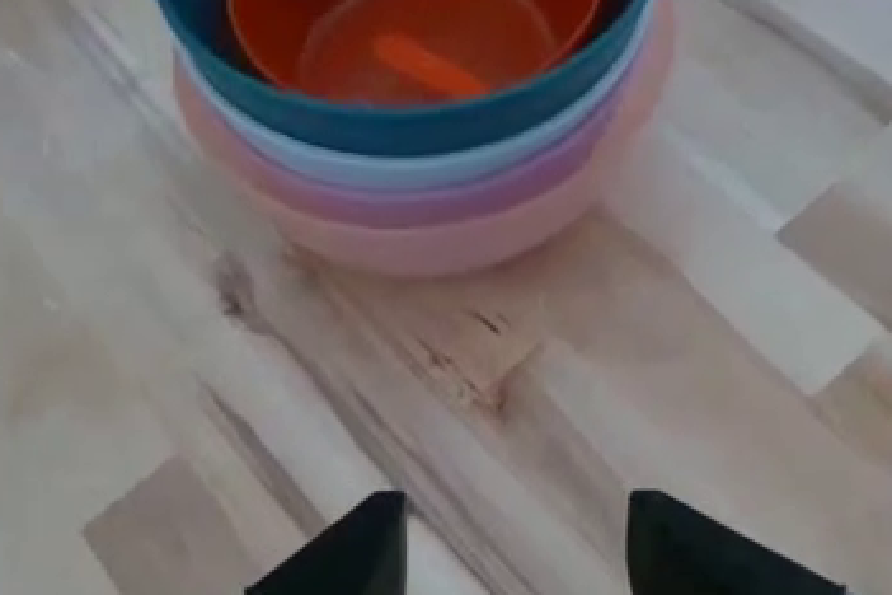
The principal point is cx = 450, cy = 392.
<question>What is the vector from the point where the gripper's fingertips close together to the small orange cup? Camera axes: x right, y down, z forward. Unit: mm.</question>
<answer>[-33, -153, 187]</answer>
